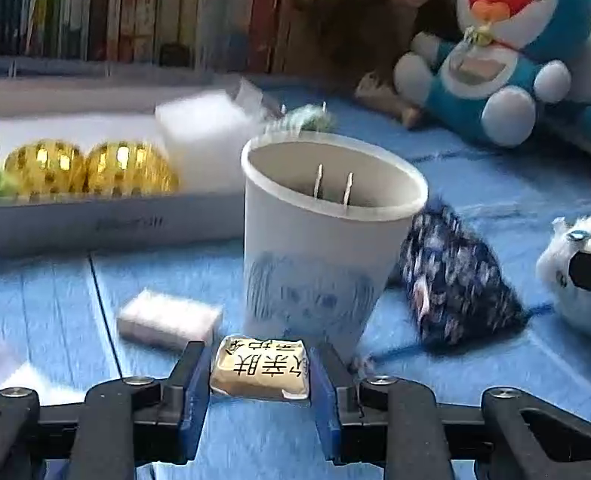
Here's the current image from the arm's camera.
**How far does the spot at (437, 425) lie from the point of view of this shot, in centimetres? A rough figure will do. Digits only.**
9

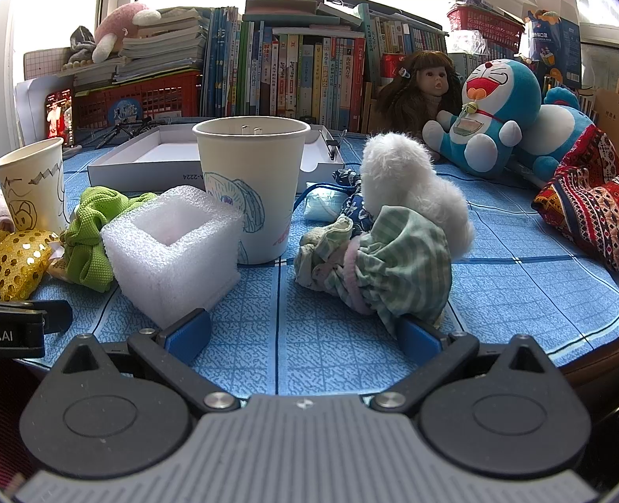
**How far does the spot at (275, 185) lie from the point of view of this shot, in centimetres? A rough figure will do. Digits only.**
17

